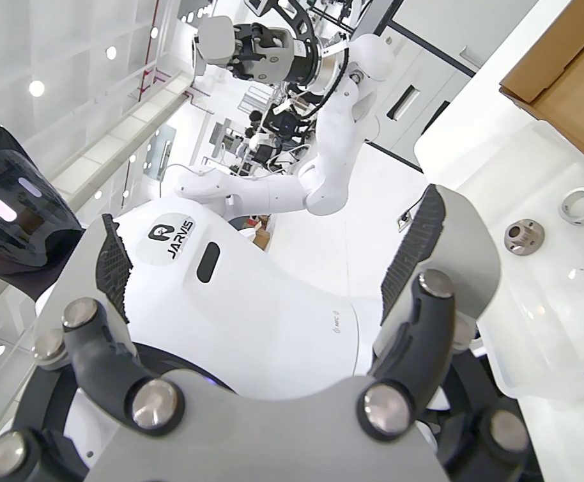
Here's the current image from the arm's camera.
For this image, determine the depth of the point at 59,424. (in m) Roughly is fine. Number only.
0.07
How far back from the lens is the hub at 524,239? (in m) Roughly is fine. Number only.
0.45
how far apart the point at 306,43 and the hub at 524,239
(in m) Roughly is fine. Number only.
0.42
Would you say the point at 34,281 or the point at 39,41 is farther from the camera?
point at 39,41
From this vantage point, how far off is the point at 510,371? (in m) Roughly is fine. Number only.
0.42
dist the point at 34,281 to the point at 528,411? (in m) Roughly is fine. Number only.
0.68
